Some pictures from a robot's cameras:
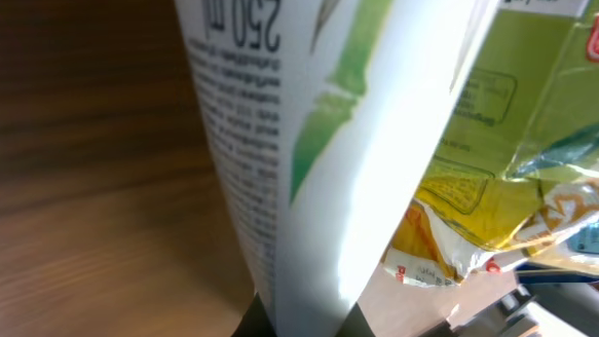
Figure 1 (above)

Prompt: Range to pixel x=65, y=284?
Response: Approx. 96 millimetres.

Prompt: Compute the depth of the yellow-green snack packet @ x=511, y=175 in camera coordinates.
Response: Approx. 93 millimetres.

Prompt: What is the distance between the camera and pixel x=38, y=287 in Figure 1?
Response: Approx. 92 millimetres.

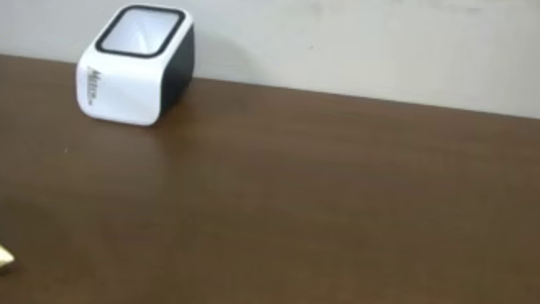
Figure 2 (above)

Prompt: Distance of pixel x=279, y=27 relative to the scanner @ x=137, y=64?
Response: Approx. 173 millimetres.

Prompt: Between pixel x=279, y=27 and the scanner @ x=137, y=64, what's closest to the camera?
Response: The scanner @ x=137, y=64.

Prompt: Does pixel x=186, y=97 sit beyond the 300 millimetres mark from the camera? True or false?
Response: True.

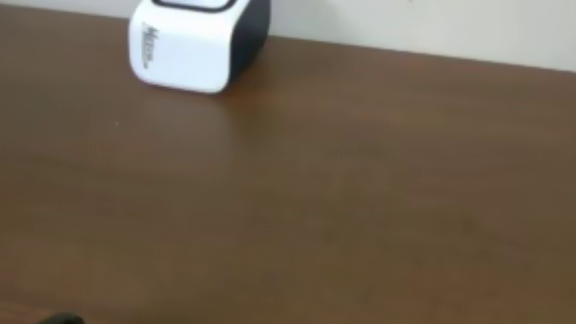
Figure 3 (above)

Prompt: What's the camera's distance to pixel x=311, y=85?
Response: Approx. 564 millimetres.

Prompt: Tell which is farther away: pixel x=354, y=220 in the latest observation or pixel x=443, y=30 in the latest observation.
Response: Pixel x=443, y=30 in the latest observation.

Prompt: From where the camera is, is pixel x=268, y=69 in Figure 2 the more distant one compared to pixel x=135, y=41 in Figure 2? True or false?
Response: True.

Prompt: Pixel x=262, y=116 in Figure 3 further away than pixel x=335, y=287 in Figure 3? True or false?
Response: True.

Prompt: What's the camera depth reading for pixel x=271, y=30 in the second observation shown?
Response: Approx. 611 millimetres.

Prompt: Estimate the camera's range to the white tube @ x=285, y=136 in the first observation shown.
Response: Approx. 52 millimetres.

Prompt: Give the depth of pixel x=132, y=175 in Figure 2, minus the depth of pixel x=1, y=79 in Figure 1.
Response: 403 millimetres.

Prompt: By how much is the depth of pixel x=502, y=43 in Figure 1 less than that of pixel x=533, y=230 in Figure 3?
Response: 307 millimetres.

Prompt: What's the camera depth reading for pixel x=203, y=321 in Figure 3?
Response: Approx. 341 millimetres.

